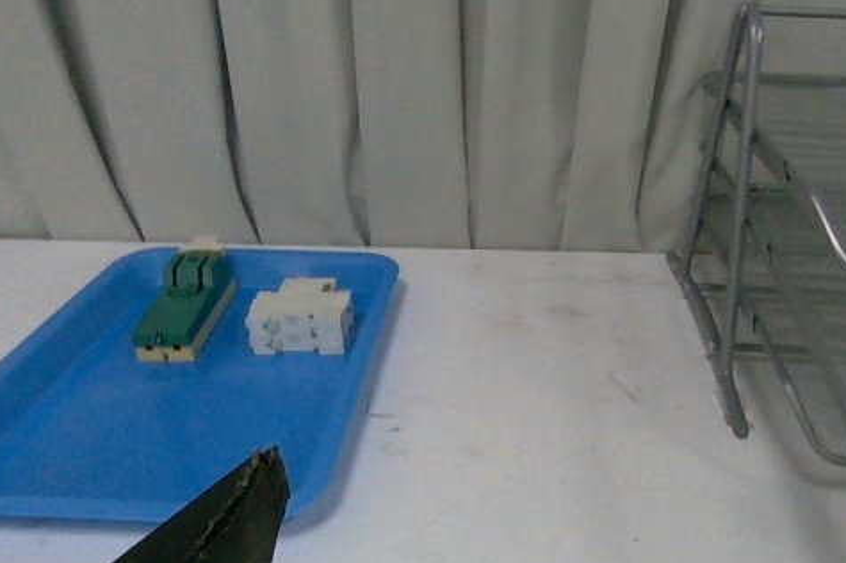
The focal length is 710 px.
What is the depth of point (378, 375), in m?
0.57
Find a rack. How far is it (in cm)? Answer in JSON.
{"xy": [740, 228], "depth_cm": 52.1}
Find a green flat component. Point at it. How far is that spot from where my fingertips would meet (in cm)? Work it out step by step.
Where the fingertips would meet: pixel (560, 459), depth ≈ 10.2 cm
Green flat component: pixel (184, 309), depth ≈ 58.9 cm
Forward = object depth - fingertip depth = 58.9 - 10.2 = 48.7 cm
Right of the fingertips ≈ -26.9 cm
Down from the fingertips ≈ -2.2 cm
Total distance = √(forward² + right² + down²) = √(48.7² + (-26.9)² + (-2.2)²) = 55.7 cm
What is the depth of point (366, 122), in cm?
66.9
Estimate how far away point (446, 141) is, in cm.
68.2
